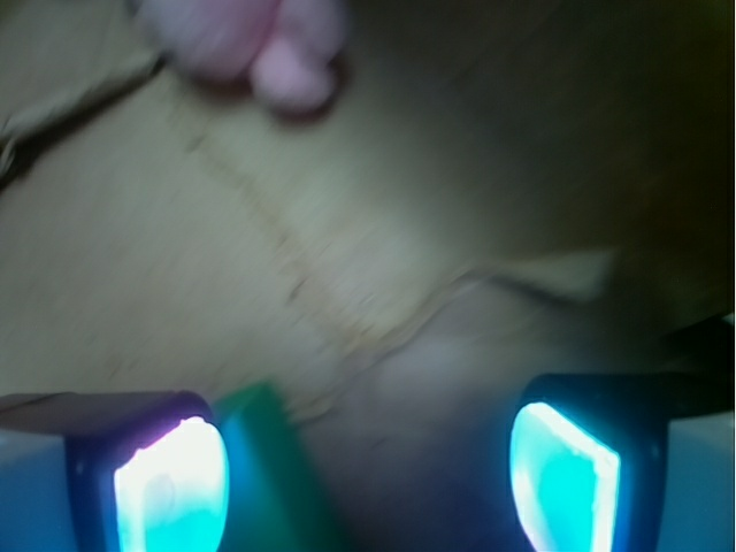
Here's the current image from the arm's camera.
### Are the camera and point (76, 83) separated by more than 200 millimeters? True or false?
false

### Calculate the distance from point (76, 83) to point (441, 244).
Roughly 12.1 centimeters in a straight line.

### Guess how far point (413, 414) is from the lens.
About 10.1 centimeters.

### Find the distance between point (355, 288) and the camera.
It's 10.8 centimeters away.

